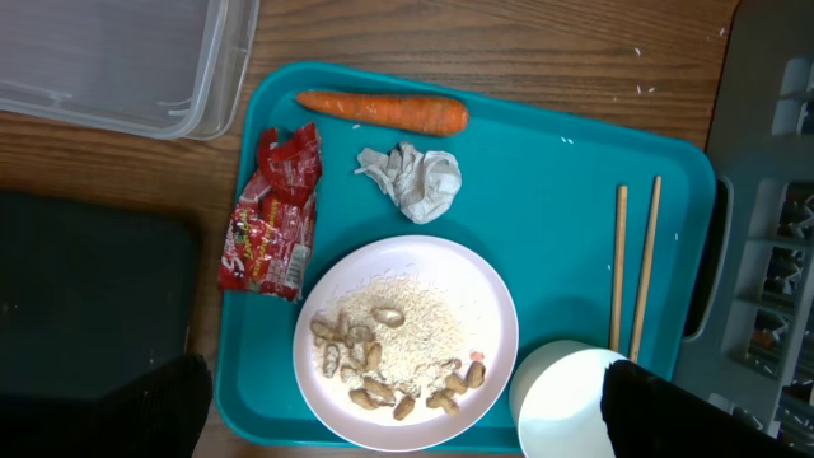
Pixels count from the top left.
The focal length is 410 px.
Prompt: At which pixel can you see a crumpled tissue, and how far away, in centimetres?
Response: <410, 181>, 30.5 cm

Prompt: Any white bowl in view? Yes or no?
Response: yes

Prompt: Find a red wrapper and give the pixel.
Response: <271, 229>

